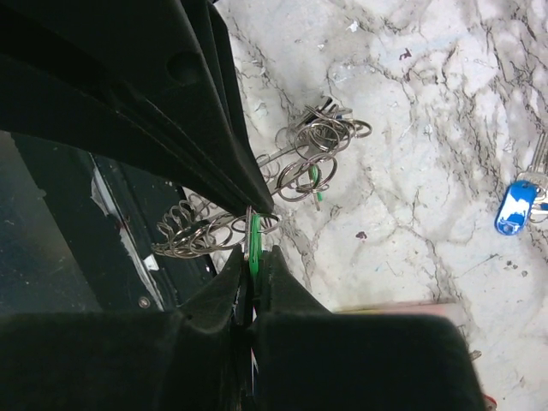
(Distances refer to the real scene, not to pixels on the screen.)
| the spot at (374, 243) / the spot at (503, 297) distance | 136 mm |
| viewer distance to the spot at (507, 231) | 290 mm |
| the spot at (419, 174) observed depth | 285 mm |
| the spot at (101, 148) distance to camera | 86 mm |
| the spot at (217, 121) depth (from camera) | 93 mm |
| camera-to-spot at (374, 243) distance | 304 mm |
